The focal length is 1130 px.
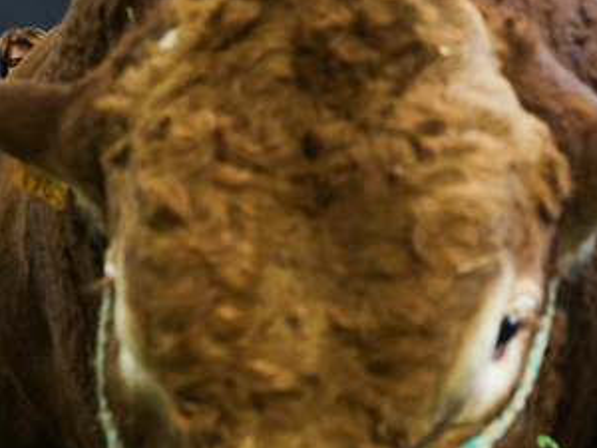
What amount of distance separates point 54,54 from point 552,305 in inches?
46.8

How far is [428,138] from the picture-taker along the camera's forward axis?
1288 millimetres

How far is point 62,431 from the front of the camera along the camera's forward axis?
7.36 feet

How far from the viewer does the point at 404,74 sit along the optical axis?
1324 millimetres

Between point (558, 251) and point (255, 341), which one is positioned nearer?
point (255, 341)

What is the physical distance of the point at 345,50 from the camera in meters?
1.31

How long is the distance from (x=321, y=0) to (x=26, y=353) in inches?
48.8

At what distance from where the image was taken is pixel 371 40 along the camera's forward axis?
1333mm

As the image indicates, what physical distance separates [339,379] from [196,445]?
0.19 m

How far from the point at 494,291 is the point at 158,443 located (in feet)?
1.52

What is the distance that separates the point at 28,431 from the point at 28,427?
0.04ft

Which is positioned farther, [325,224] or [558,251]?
[558,251]

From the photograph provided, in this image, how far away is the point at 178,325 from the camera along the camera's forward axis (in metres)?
1.25

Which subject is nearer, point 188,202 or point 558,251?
point 188,202

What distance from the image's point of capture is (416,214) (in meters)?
1.25

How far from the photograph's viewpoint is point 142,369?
1.38m

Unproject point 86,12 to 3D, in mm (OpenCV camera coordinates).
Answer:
(-373, -368, 2035)

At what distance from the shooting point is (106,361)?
1511 millimetres

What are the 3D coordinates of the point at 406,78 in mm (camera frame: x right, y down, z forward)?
(124, -165, 1322)

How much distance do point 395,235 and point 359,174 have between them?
78 millimetres

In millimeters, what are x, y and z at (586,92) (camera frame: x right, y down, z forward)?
(388, -175, 1554)
